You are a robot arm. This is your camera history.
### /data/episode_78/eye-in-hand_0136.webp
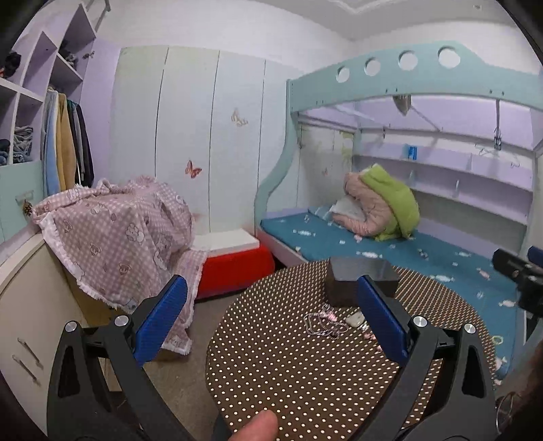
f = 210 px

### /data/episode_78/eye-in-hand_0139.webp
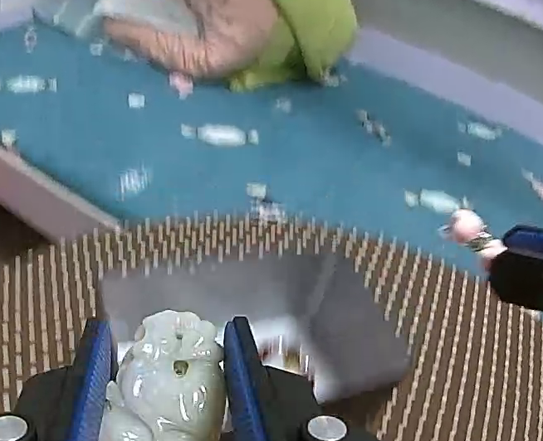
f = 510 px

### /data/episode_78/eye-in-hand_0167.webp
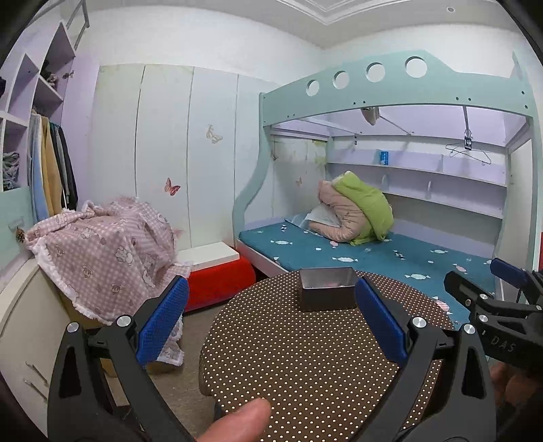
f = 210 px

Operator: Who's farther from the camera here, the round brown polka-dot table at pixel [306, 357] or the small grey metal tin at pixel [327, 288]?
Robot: The small grey metal tin
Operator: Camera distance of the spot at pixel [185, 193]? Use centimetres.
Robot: 146.2cm
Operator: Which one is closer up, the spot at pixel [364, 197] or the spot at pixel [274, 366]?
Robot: The spot at pixel [274, 366]
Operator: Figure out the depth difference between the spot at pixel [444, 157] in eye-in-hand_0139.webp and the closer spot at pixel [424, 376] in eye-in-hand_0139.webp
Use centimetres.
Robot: 94.3cm
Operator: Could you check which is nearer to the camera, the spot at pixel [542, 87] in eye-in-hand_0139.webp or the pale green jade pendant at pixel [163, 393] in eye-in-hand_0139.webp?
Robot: The pale green jade pendant at pixel [163, 393] in eye-in-hand_0139.webp
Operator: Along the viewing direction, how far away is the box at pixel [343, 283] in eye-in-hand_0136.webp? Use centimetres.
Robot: 35.5cm
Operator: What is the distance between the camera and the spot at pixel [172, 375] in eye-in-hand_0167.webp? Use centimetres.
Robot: 78.6cm
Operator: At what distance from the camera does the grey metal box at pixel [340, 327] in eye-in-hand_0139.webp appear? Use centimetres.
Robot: 30.1cm
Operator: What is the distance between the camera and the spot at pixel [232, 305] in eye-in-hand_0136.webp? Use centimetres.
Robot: 37.3cm
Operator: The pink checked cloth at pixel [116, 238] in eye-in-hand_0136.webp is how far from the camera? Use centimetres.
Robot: 58.1cm
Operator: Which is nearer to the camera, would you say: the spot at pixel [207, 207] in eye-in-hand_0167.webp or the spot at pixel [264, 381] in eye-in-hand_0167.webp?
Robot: The spot at pixel [264, 381] in eye-in-hand_0167.webp
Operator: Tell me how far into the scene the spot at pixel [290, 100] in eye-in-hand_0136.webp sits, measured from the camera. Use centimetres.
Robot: 153.0cm
